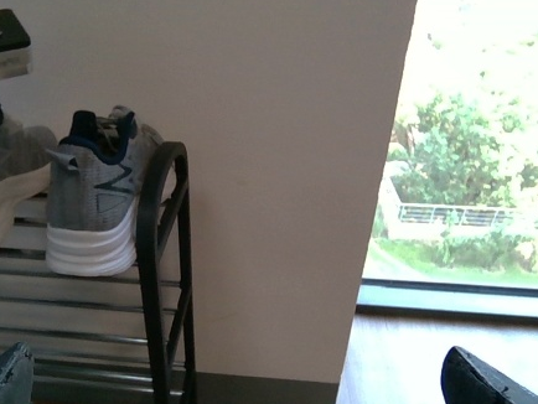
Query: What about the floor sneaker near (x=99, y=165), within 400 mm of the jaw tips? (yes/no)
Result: Yes.
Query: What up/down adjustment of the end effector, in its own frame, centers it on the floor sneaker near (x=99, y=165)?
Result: 67 mm down.
